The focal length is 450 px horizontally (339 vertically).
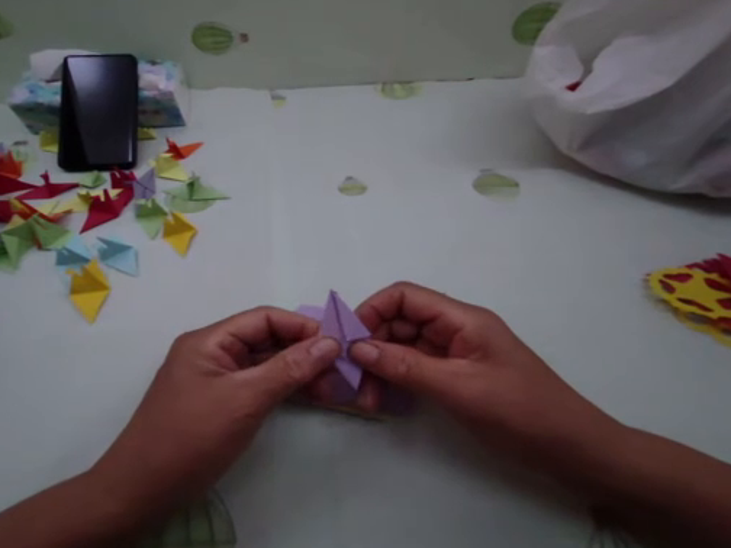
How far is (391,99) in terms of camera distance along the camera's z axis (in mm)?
538

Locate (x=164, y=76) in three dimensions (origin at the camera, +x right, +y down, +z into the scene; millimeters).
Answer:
(-219, -283, 430)

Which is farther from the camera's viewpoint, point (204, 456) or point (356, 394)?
point (356, 394)

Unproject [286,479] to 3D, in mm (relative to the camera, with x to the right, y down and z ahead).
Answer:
(-45, 142, 262)

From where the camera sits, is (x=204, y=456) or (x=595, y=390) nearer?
(x=204, y=456)

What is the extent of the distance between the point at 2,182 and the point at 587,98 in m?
0.531

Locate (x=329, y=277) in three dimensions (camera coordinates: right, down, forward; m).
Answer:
(-0.029, 0.003, 0.356)

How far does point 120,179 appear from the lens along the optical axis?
394 millimetres

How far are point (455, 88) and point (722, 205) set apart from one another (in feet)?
1.078

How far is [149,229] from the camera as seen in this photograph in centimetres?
36.8

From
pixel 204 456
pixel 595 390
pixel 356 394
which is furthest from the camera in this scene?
pixel 595 390

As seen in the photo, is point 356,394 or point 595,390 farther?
point 595,390

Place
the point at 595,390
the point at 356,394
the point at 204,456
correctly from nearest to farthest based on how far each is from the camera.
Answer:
the point at 204,456 < the point at 356,394 < the point at 595,390

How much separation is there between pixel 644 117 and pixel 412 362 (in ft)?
1.173

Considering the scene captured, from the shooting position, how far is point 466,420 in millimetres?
214

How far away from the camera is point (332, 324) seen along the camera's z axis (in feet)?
0.785

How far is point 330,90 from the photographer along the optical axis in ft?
1.768

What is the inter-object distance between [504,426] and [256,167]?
353 millimetres

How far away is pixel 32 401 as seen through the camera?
26.3cm

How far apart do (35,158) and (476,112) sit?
50.5cm

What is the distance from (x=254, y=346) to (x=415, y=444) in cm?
11.5

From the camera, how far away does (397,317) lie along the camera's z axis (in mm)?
255

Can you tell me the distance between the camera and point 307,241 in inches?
14.78
